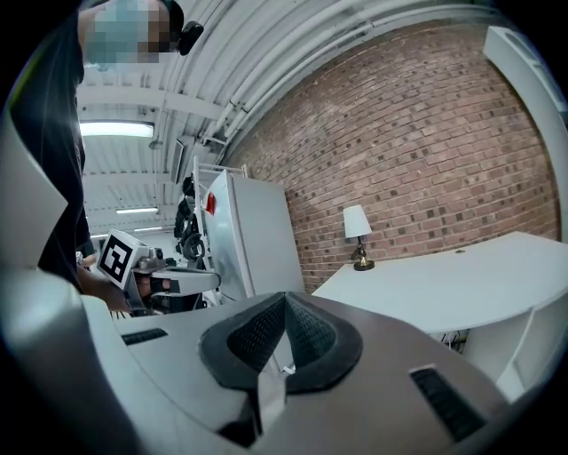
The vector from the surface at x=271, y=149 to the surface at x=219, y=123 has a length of 782 millimetres.
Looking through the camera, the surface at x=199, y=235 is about 795 millimetres away.
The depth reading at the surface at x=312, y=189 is 1087 millimetres.
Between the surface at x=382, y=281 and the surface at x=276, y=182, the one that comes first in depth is the surface at x=382, y=281.
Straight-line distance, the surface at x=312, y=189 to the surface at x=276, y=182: 452 millimetres.
